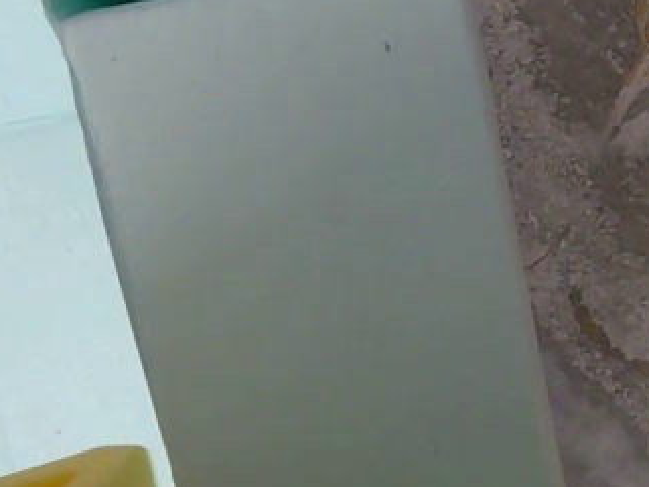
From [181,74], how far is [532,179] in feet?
0.371

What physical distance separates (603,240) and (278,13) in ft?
0.393

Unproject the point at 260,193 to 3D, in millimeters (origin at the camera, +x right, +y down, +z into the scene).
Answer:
(-6, -5, 77)

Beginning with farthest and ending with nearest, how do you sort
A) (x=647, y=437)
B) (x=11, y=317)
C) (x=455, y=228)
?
1. (x=11, y=317)
2. (x=647, y=437)
3. (x=455, y=228)

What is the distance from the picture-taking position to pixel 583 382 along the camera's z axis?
0.590ft

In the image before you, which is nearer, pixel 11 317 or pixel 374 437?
pixel 374 437

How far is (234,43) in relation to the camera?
0.074 m

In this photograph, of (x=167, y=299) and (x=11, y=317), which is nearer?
(x=167, y=299)

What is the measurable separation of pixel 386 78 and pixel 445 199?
0.042 ft

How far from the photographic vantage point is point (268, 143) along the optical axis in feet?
0.249

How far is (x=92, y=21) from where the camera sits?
0.076 meters

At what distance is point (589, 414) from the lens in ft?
0.595

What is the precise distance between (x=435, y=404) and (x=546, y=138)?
0.106 meters

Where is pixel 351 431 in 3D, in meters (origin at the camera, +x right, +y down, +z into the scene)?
(0.003, 0.018, 0.080)

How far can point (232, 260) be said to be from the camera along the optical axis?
3.10 inches

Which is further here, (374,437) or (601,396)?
(601,396)

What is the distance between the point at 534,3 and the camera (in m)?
0.163

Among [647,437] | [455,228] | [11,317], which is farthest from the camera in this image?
[11,317]

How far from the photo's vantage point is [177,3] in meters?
0.075

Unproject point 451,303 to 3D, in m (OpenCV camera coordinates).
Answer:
(0.012, 0.006, 0.076)

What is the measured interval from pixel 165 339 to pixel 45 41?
0.436 feet

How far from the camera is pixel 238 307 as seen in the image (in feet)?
0.261
